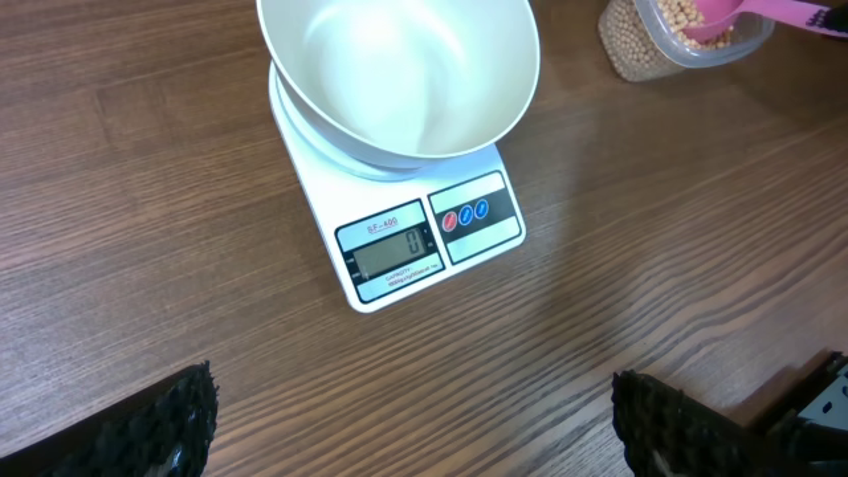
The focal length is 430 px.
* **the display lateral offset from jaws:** 32 millimeters left
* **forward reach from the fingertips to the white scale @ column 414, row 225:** 210 millimeters
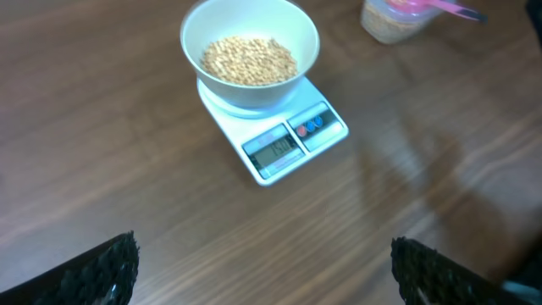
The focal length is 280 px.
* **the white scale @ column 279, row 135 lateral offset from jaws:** 11 millimeters right
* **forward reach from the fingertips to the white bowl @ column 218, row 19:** 347 millimeters
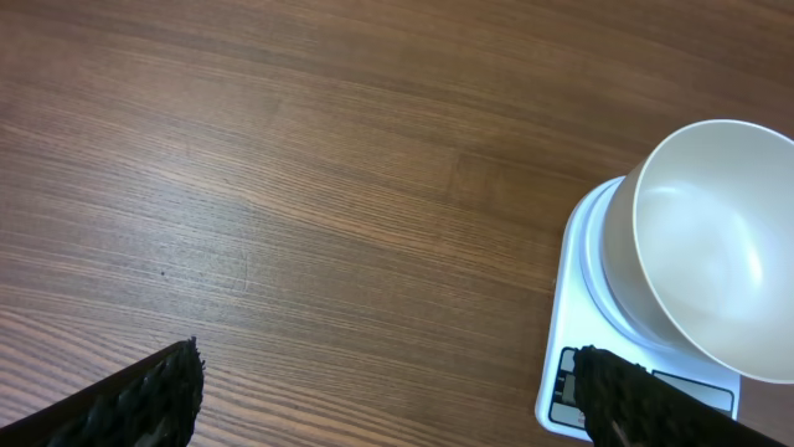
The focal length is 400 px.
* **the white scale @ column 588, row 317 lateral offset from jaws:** 147 millimeters right
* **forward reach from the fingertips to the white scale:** 175 millimeters
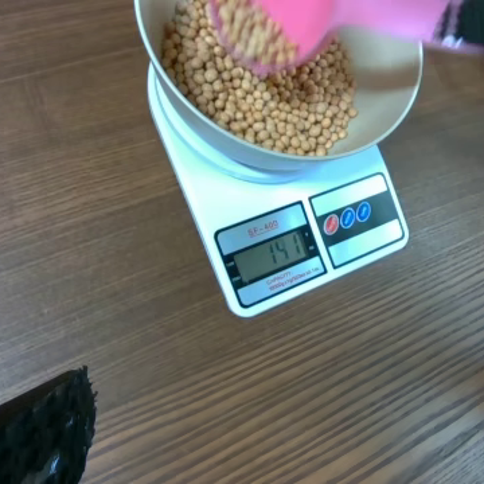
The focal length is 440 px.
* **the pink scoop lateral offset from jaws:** 48 millimeters right
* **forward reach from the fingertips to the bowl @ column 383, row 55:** 247 millimeters
